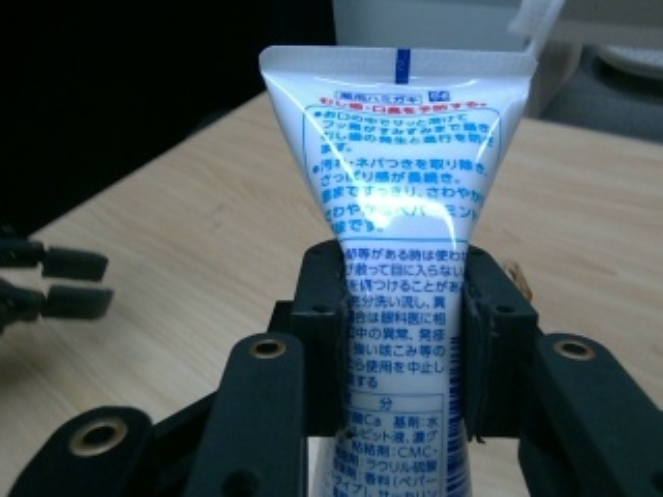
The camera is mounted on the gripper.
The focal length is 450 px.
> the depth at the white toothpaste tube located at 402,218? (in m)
Estimated at 0.091 m.
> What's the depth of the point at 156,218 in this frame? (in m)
Depth: 0.458 m.
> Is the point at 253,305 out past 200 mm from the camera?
yep
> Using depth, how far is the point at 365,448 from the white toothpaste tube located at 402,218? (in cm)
Just about 4.6 cm.
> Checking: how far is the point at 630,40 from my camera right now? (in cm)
It's 116.0 cm away.
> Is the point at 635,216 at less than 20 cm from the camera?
nope
